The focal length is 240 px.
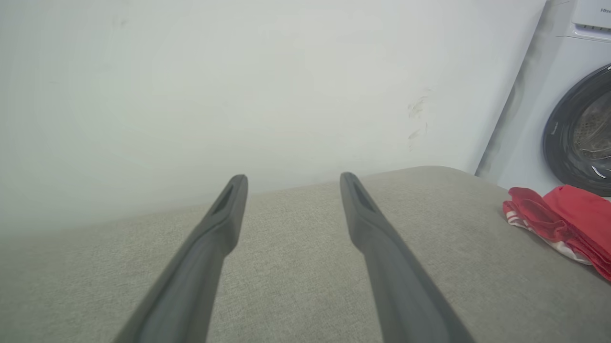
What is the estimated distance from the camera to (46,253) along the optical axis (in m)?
0.245

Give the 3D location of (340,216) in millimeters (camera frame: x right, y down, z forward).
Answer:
(51, 66, 342)

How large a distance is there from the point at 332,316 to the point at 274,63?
446mm

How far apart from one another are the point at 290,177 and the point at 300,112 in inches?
6.77

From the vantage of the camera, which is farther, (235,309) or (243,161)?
(243,161)

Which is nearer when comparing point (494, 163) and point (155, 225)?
point (155, 225)

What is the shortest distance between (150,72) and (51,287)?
335mm

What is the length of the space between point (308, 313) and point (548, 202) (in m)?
0.378

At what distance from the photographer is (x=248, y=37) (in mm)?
428

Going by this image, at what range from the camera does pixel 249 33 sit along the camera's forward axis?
0.426 m

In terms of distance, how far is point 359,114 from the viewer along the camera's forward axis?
24.51 inches

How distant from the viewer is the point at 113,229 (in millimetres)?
297

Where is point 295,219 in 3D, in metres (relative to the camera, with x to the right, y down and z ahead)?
(-0.014, 0.067, 0.327)

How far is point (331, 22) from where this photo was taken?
0.485 m

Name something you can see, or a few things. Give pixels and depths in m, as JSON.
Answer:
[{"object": "pale wall", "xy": [238, 95], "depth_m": 0.465}]

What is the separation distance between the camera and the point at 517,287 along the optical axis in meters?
0.250

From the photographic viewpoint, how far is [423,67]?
0.645 m

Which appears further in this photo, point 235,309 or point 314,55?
point 314,55
